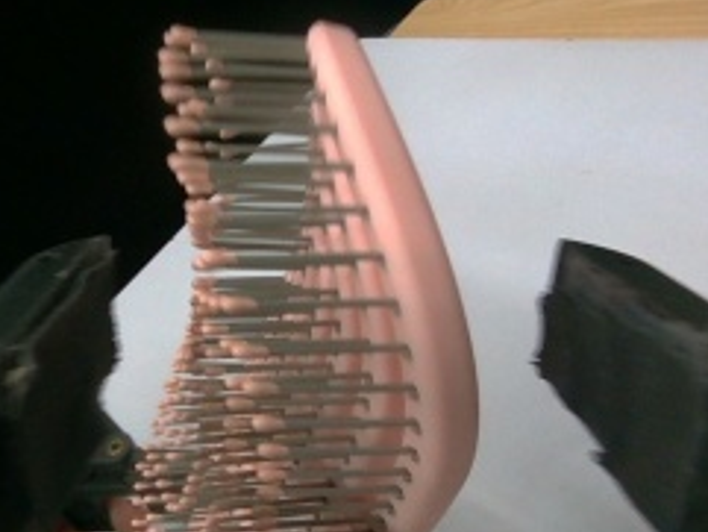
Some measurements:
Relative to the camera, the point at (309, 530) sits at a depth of 11 cm.
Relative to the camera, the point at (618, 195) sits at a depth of 34 cm.
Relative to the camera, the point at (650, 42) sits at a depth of 40 cm.
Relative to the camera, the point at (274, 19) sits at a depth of 124 cm.
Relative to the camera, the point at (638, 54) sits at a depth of 40 cm.
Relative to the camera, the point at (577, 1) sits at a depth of 49 cm.
